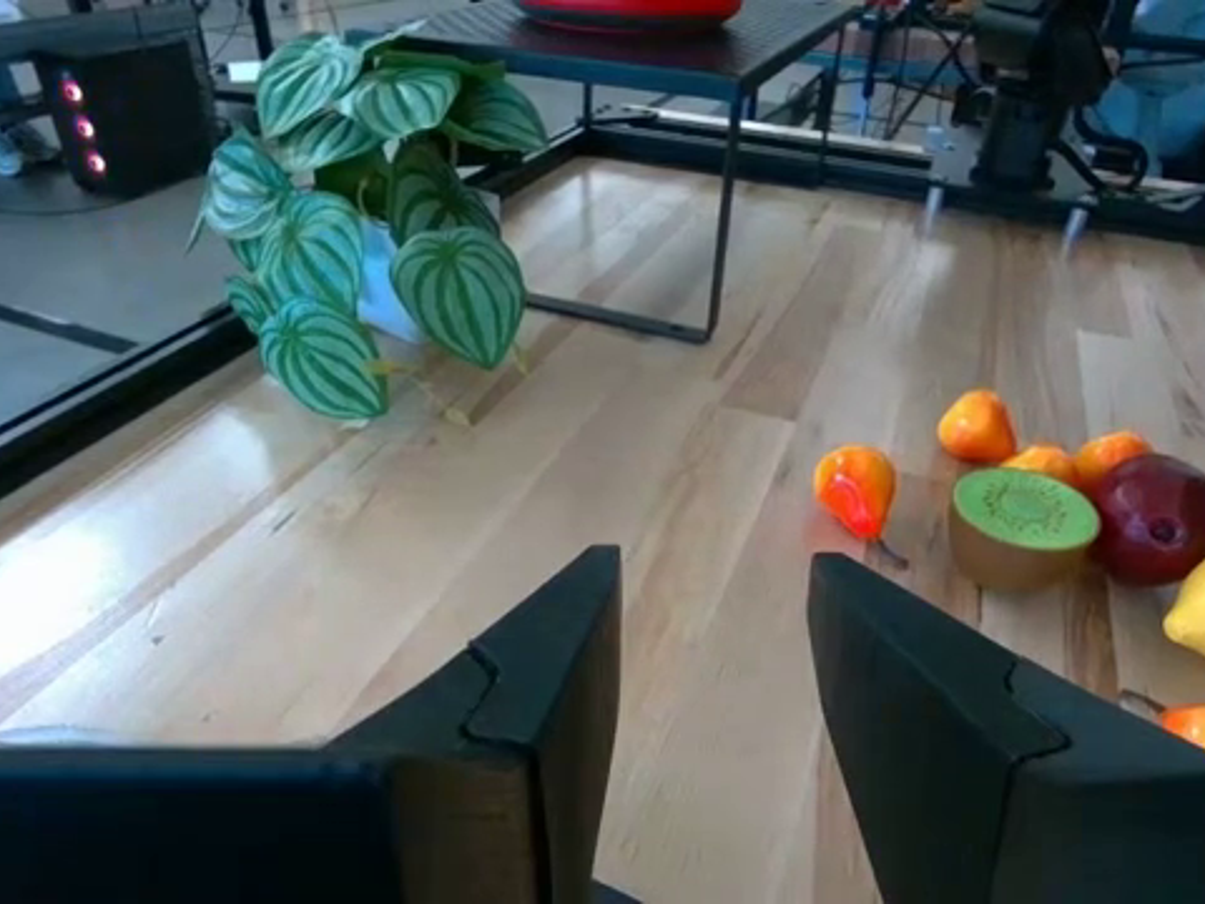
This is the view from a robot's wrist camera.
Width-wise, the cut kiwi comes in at 49 millimeters.
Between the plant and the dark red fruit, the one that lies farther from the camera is the plant.
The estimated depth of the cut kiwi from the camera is 283 millimeters.
